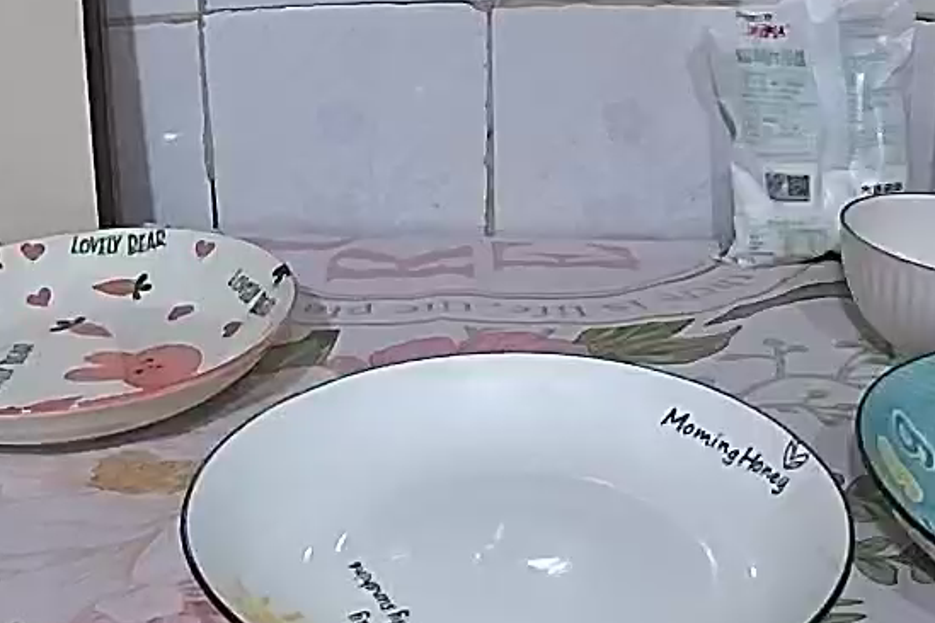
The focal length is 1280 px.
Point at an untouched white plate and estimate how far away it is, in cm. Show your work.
Pixel: (518, 545)
Endpoints: (179, 543), (852, 543)
Span in the image = 852 - 179 = 673 px
True span ~ 19.9 cm
Depth = focal length * true span / span in the image = 1280 * 19.9 / 673 = 37.8 cm
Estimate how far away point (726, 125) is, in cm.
64.6
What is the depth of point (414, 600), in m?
0.385
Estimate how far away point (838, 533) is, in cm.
35.3
